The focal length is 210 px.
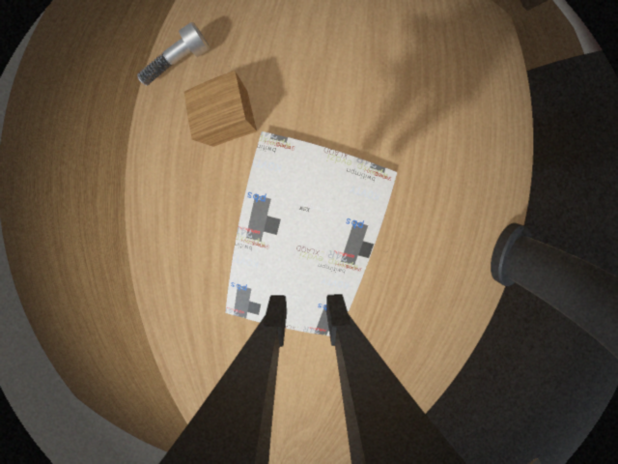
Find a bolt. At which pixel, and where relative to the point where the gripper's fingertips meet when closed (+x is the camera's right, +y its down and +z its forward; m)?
(176, 53), offset (-0.122, -0.198, 0.028)

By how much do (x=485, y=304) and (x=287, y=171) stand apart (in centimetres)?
32.8

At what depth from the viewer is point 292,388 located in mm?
249

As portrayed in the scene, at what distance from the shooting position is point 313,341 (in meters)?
0.23

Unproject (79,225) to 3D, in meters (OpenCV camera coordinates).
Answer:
(-1.412, -0.039, 0.776)

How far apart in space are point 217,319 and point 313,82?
10.34 inches

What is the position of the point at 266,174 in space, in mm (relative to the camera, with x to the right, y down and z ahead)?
(-36, -48, 171)

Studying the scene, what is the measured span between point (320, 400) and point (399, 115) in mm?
387

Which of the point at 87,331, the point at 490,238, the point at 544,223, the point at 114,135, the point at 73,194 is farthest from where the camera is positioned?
the point at 87,331

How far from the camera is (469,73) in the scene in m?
0.15

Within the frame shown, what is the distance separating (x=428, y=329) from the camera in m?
0.23

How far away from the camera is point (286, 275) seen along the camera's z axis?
193 millimetres

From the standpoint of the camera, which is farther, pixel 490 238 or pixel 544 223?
pixel 544 223

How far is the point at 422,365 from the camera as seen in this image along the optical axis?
253mm

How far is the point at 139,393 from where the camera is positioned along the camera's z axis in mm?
1161

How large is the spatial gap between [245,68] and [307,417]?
49.0cm

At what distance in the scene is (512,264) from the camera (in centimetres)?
18.4

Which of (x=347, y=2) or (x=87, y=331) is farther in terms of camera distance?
(x=87, y=331)

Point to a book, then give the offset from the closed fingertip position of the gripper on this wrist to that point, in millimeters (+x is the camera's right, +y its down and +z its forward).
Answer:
(305,230), offset (-2, -34, 89)

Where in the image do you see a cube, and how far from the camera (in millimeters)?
(219, 110), 126 millimeters
